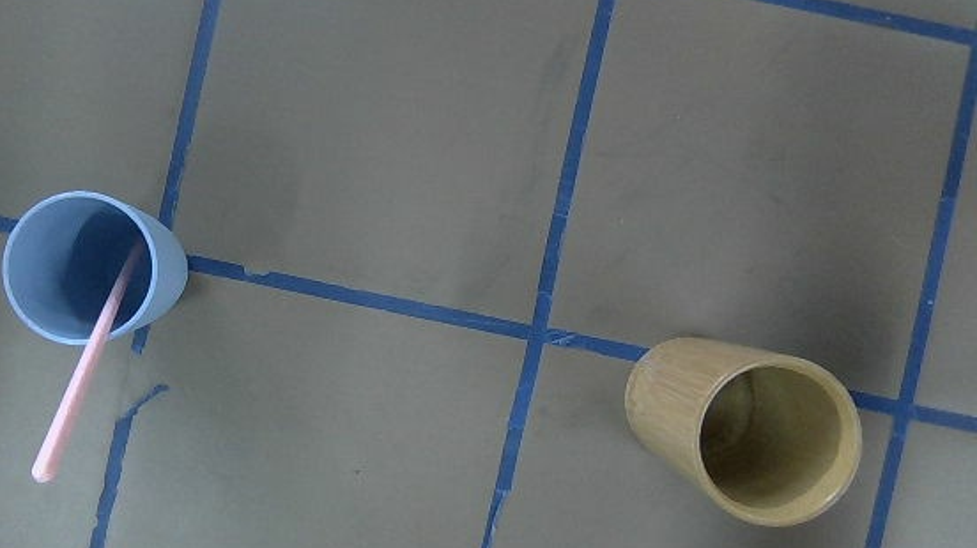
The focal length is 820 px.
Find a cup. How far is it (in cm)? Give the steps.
Position in the image: (751, 421)
Edges: (627, 408), (859, 458)
Size in pixels = sqrt((859 - 627)^2 + (458 - 408)^2) = 237 px
True size: about 13.6 cm
Depth = focal length * true size / size in pixels = 820 * 13.6 / 237 = 47.1 cm
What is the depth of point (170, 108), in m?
0.519
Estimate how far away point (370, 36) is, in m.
0.516
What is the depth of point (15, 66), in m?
0.519
